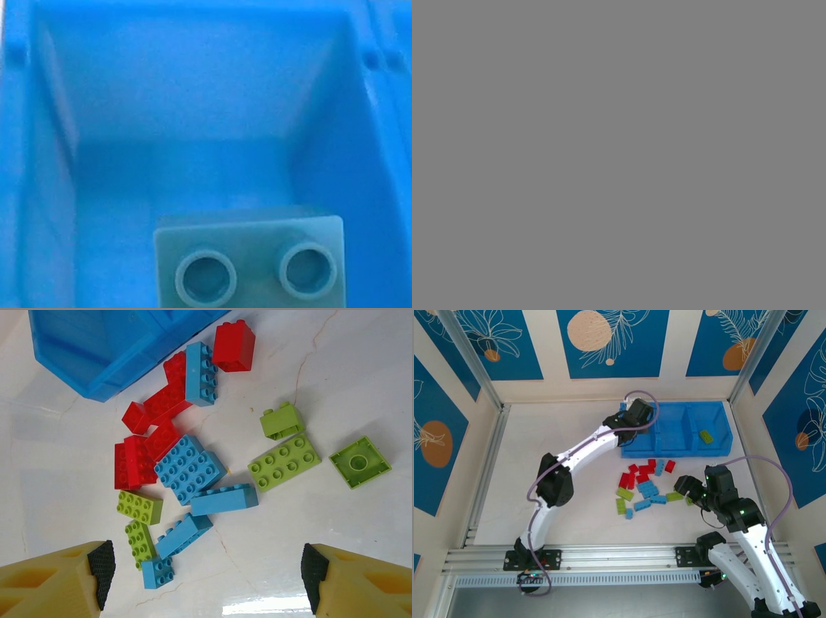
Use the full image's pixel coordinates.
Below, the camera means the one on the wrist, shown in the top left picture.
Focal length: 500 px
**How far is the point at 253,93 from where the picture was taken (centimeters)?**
Around 26.4 centimeters

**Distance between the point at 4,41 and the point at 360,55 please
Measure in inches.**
Around 5.5 inches

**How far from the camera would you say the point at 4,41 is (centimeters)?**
Around 19.4 centimeters

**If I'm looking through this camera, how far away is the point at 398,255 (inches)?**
Around 7.1 inches

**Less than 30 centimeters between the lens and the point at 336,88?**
Yep

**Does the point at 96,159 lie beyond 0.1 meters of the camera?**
Yep

